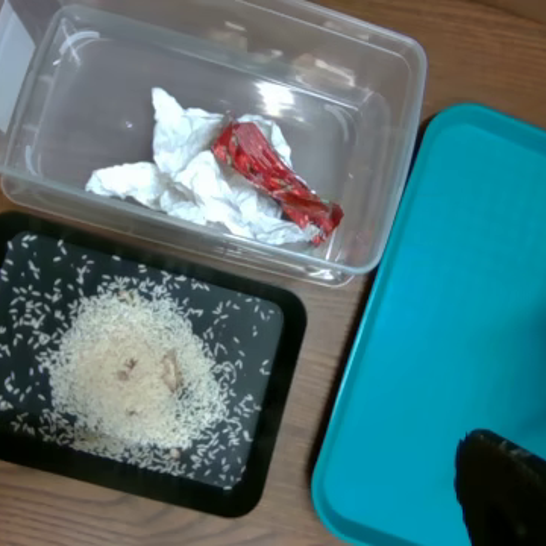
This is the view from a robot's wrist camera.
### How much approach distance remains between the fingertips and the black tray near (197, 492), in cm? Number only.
22.3

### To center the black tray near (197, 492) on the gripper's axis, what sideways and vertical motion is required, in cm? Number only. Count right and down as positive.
-2.2, 27.8

